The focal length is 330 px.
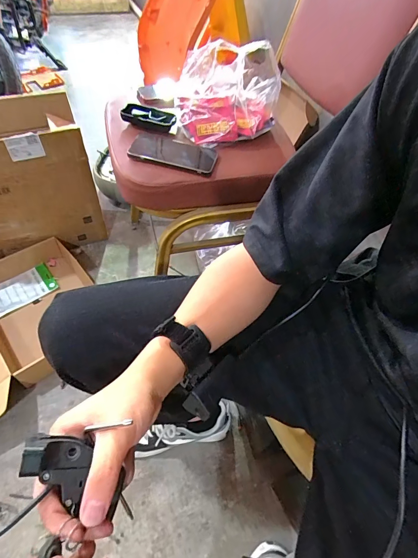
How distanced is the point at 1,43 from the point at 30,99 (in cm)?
70.4

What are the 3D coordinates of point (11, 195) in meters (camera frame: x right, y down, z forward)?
(-0.524, -0.223, 0.871)

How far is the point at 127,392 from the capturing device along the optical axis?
277mm

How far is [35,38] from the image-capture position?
174.3cm

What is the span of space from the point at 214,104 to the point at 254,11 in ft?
3.048

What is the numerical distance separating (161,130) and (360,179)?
505 millimetres

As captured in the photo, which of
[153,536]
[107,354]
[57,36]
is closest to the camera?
[107,354]

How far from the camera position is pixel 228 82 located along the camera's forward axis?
0.675 metres

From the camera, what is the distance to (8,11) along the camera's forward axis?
142.0cm

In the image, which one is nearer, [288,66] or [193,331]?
[193,331]

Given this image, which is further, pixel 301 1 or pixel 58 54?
pixel 58 54

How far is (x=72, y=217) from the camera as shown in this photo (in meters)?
1.028

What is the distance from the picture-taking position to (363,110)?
0.285m

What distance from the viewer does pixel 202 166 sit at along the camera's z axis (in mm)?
628

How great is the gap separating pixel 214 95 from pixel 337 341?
53.6 cm

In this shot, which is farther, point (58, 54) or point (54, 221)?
point (58, 54)

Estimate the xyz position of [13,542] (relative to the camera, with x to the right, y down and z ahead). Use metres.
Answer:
(-0.379, 0.509, 0.635)

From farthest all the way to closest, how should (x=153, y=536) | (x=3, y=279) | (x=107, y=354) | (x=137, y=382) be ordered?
(x=3, y=279)
(x=153, y=536)
(x=107, y=354)
(x=137, y=382)

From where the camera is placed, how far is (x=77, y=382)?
0.384 m

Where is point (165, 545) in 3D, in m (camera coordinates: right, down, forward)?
(-0.087, 0.527, 0.650)

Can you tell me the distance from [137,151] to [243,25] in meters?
1.079

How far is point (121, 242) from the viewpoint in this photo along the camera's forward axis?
1.181 m

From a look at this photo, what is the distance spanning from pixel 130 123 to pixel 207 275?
0.467m
